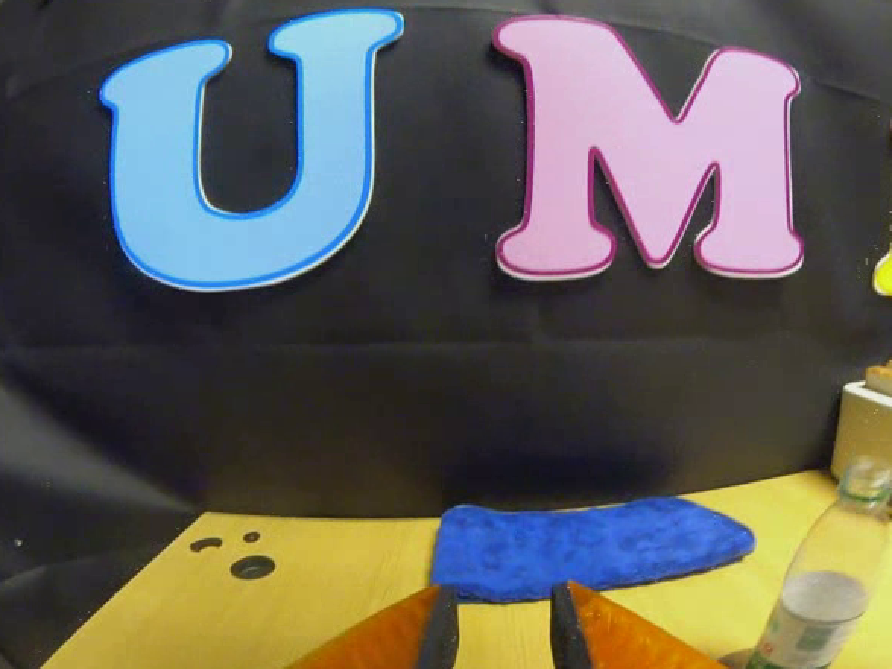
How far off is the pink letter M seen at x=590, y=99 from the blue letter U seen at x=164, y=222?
about 16.8 in

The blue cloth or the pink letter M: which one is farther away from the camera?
the blue cloth

